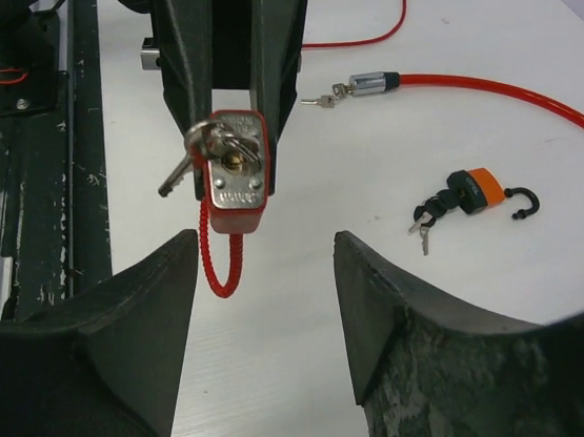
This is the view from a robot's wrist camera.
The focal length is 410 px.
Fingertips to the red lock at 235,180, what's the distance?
about 41mm

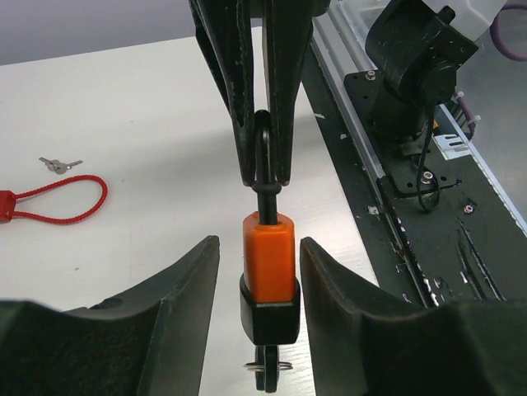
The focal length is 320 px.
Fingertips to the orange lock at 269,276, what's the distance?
about 39mm

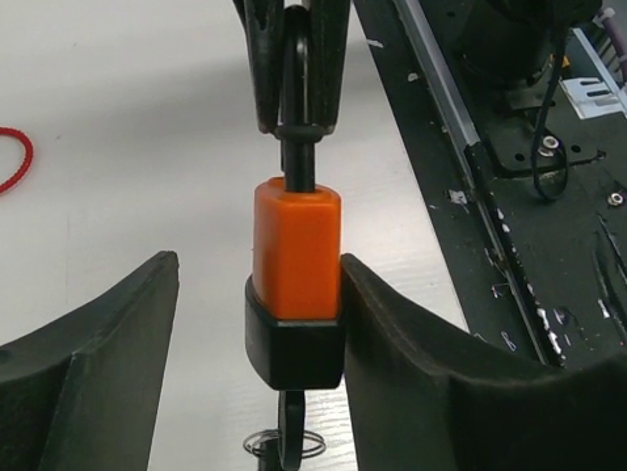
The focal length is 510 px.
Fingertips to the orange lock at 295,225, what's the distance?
about 46mm

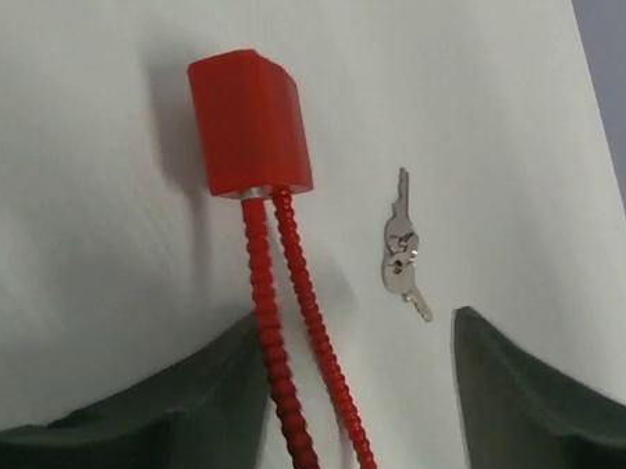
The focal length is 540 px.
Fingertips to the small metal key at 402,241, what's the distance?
about 48mm

